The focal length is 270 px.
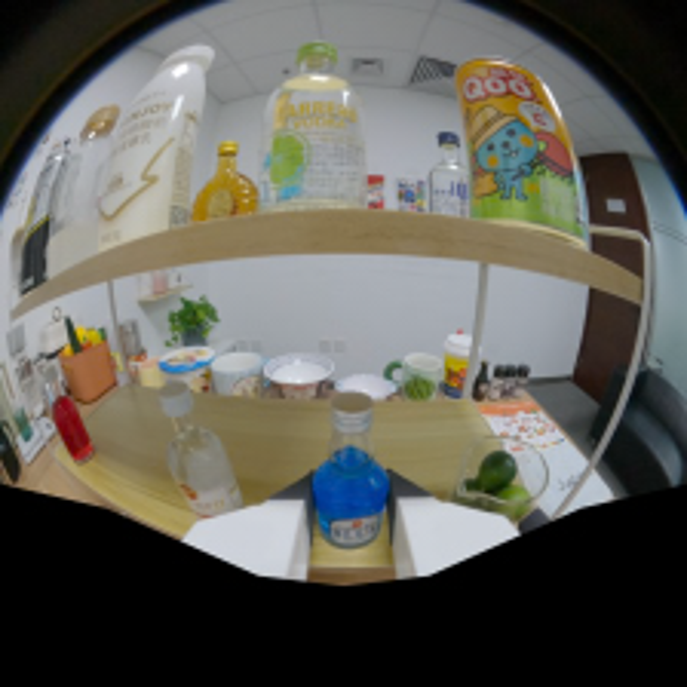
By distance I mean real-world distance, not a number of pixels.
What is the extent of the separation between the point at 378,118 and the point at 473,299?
1605 mm

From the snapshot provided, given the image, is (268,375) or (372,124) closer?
(268,375)

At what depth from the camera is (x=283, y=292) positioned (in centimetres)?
190.5

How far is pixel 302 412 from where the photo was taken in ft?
0.906

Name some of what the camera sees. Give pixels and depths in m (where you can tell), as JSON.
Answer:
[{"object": "large green-labelled bottle", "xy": [314, 130], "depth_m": 0.064}, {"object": "small blue-liquid bottle", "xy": [351, 495], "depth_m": 0.113}, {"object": "yellow bottle", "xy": [225, 188], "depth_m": 0.168}, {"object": "mug", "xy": [418, 375], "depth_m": 0.544}, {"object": "wooden shelf", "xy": [384, 234], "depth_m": 0.059}, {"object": "orange drink can", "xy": [519, 130]}]

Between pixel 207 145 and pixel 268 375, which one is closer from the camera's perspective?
pixel 268 375

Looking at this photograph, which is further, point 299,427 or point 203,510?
point 299,427

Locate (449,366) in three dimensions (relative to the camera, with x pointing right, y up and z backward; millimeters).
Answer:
(232, -47, -558)

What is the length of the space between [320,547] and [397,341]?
193.3 centimetres

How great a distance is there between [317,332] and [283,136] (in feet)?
6.381

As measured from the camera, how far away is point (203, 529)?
6.2 centimetres

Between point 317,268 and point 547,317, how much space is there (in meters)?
2.058

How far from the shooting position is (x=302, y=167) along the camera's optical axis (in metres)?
0.067

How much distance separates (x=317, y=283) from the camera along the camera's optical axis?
6.167 feet

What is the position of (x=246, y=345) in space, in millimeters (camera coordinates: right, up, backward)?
(-772, 3, -2046)

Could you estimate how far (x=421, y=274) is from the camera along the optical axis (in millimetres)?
1837

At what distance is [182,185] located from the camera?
9.5cm

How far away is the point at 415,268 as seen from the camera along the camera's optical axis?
71.80 inches
